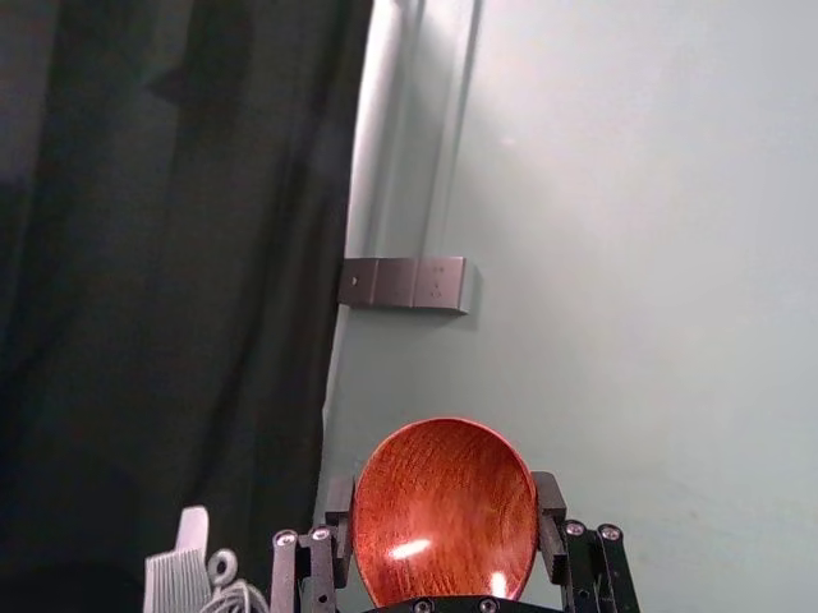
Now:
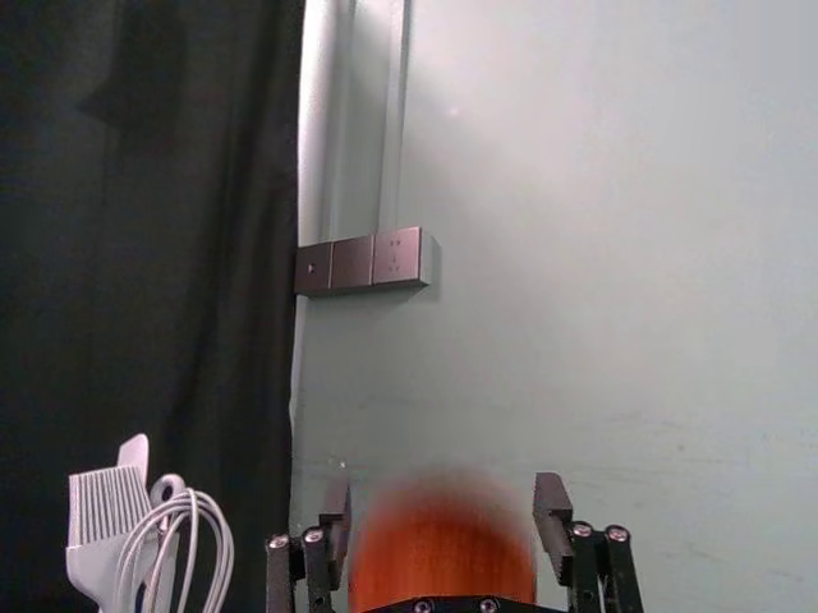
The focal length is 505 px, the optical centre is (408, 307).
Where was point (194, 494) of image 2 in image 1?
[247, 589]
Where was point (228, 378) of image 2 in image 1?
[269, 379]
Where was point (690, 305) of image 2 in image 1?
[723, 377]
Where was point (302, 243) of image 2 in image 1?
[348, 255]
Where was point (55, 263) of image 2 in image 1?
[122, 267]
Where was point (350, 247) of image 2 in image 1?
[395, 266]
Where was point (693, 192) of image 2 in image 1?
[742, 262]
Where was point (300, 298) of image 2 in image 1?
[342, 307]
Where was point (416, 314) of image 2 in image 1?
[451, 340]
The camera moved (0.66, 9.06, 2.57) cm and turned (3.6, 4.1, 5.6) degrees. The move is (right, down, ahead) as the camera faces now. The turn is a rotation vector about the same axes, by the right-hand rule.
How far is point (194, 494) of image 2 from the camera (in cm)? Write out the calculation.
Same point in image 1: (247, 589)
Lens distortion: small
With the camera's turn undone = (247, 589) rotated by (-3.6, -4.1, -5.6) degrees = (231, 657)
Shift in y = 657 - 494 = 163 px
Pixels from centre = 657 - 307 = 350 px
Depth = (focal length * move down - pixels from centre * move ahead) / shift = (505 * 9.06 - 350 * 2.57) / 163 = (4575.3 - 899.5) / 163 = 3675.8 / 163 = 22.6 cm
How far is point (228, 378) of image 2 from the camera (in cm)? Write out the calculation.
Same point in image 1: (269, 379)
Lens distortion: small
With the camera's turn undone = (269, 379) rotated by (-3.6, -4.1, -5.6) degrees = (237, 429)
Shift in y = 429 - 378 = 51 px
Pixels from centre = 429 - 307 = 122 px
Depth = (focal length * move down - pixels from centre * move ahead) / shift = (505 * 9.06 - 122 * 2.57) / 51 = (4575.3 - 313.54) / 51 = 4261.76 / 51 = 83.6 cm
